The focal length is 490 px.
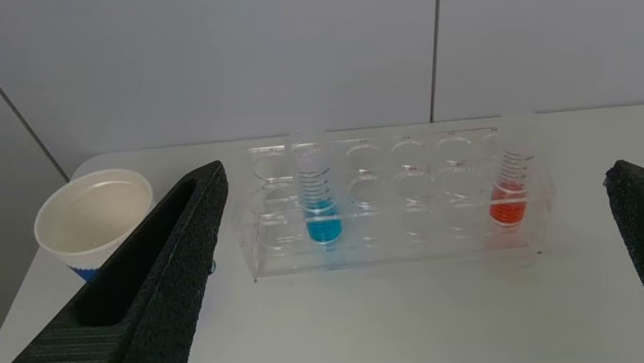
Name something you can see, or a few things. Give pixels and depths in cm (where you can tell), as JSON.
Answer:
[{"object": "blue tube", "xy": [320, 204], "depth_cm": 35.7}, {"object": "red tube", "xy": [513, 188]}]

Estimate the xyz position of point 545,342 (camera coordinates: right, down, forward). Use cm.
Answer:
(16.7, 12.0, 34.6)

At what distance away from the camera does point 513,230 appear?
412 millimetres

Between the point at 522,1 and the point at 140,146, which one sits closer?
the point at 522,1

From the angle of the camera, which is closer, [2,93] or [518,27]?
[518,27]

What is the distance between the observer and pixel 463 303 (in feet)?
1.24

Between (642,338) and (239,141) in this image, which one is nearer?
(642,338)

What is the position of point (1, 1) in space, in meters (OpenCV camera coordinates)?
(-0.250, -0.142, 0.418)

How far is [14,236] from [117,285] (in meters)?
0.69

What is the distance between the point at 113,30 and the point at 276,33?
0.14 m

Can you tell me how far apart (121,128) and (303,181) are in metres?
0.26

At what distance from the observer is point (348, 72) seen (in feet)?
1.55

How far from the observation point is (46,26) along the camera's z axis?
435 mm

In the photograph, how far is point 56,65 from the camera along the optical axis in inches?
18.23

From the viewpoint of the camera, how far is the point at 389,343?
36.5 cm

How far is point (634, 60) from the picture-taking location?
18.43 inches

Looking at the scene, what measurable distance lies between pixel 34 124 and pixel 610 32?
22.38 inches

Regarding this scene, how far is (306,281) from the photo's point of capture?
0.42 m
